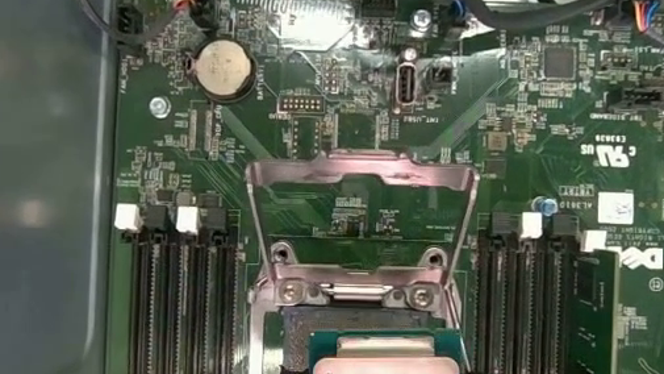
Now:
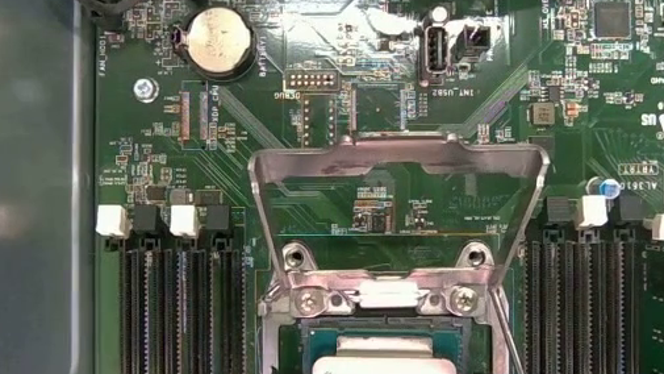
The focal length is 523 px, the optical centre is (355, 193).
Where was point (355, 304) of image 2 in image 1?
[330, 296]
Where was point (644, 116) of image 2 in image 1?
[584, 146]
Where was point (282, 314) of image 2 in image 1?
[267, 301]
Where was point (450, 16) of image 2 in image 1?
[420, 55]
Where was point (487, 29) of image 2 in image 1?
[450, 69]
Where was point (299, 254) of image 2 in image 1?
[284, 252]
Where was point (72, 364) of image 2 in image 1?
[88, 337]
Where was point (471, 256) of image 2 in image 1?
[431, 259]
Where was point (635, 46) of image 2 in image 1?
[578, 86]
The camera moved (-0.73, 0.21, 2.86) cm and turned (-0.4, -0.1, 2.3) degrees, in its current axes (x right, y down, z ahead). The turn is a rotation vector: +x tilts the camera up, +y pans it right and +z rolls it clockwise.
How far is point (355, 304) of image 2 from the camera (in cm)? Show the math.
Same point in image 1: (330, 296)
Lens distortion: small
With the camera's turn undone = (330, 296) rotated by (0.4, 0.1, -2.3) degrees = (335, 293)
Shift in x = 335 − 355 = -20 px
Pixels from centre = 335 − 355 = -20 px
Depth = (focal length × move right − pixels from centre × move ahead) ÷ shift = (523 × (-0.73) − (-20) × 2.86) ÷ (-20) = (-381.79 − (-57.2)) ÷ (-20) = -324.59 ÷ (-20) = 16.2 cm
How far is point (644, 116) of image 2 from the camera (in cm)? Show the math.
Same point in image 1: (584, 146)
Lens distortion: small
With the camera's turn undone = (584, 146) rotated by (0.4, 0.1, -2.3) degrees = (583, 133)
Shift in x = 583 − 644 = -61 px
Pixels from centre = 583 − 355 = 228 px
Depth = (focal length × move right − pixels from centre × move ahead) ÷ shift = (523 × (-0.73) − 228 × 2.86) ÷ (-61) = (-381.79 − 652.08) ÷ (-61) = -1033.87 ÷ (-61) = 16.9 cm
